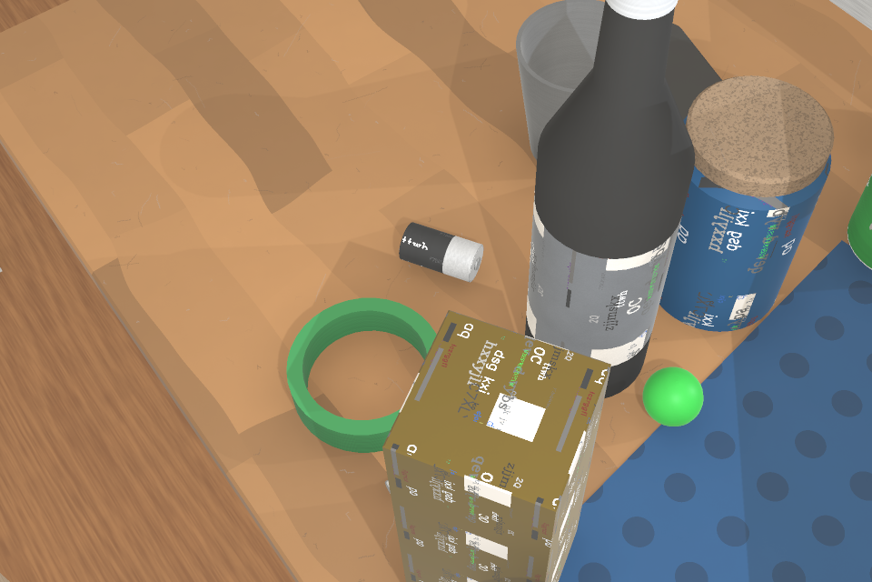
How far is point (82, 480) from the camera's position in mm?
1547

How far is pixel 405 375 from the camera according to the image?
2.190 feet

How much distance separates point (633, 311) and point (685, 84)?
27.6 centimetres

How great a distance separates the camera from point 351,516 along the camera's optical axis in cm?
61.7

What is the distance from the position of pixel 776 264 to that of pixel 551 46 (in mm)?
224

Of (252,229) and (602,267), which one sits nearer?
(602,267)

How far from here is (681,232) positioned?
0.615m

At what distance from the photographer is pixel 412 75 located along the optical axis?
2.659ft

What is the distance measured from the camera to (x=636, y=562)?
59.5cm

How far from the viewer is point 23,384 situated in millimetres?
1639

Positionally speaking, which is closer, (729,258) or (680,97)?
(729,258)

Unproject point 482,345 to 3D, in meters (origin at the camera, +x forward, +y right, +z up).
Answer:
(0.453, 0.020, -0.023)

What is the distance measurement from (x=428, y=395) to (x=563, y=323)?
168 millimetres

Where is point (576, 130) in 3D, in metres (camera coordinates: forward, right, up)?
(0.489, 0.064, 0.073)

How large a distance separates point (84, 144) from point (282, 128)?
0.145 metres

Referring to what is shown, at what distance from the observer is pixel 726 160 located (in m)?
0.561

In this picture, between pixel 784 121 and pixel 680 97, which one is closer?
pixel 784 121
